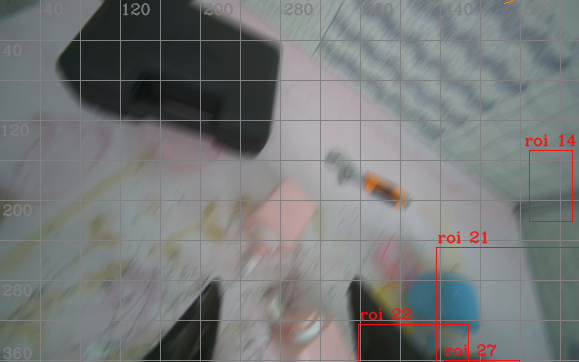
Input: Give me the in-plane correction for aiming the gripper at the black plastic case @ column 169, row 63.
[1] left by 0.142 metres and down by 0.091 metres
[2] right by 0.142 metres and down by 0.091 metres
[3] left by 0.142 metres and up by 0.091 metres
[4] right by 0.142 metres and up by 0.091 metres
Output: 3
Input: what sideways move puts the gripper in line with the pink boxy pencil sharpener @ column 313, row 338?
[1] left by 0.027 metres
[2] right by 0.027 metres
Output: 2
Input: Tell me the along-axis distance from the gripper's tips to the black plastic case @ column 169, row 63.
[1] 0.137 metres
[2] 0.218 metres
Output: 2
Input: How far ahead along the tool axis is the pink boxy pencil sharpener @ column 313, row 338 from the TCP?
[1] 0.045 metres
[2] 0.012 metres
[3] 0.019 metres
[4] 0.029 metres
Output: 1
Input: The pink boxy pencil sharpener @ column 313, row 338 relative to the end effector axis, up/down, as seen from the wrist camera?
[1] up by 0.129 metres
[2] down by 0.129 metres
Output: 2
